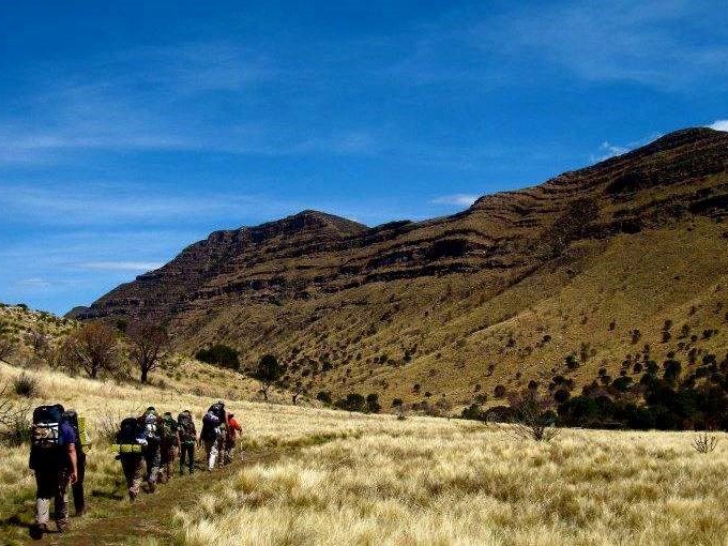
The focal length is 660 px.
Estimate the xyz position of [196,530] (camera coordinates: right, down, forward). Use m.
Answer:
(-2.01, 3.08, 7.84)

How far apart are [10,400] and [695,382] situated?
56040 mm

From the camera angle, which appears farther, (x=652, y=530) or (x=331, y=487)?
(x=331, y=487)

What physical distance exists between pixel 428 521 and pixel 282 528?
73.2 inches

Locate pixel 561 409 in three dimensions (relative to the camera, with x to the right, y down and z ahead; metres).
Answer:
(16.57, 11.46, 55.26)

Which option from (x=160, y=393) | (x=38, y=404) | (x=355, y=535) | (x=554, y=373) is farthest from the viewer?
(x=554, y=373)

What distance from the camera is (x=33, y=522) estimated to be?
9.27 metres

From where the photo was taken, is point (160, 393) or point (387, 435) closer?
point (387, 435)

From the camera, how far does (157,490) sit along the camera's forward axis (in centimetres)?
1350

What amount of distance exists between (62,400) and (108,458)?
14.0 meters

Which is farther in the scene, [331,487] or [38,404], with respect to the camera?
[38,404]

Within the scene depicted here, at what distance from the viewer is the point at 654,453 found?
60.8 ft

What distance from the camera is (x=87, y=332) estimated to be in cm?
4612

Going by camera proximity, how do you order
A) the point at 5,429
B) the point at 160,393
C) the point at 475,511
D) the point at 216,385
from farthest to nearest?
the point at 216,385 > the point at 160,393 > the point at 5,429 > the point at 475,511

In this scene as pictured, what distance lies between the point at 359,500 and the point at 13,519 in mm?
5191

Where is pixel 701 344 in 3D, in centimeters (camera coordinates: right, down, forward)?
(3447, 727, 6734)

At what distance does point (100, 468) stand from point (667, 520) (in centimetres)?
1142

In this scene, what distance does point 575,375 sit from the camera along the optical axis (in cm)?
7135

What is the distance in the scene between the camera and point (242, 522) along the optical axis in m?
8.11

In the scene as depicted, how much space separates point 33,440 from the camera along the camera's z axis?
29.4 feet

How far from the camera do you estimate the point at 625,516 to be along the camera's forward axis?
379 inches

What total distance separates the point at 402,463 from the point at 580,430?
19057mm

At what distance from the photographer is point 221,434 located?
1799cm
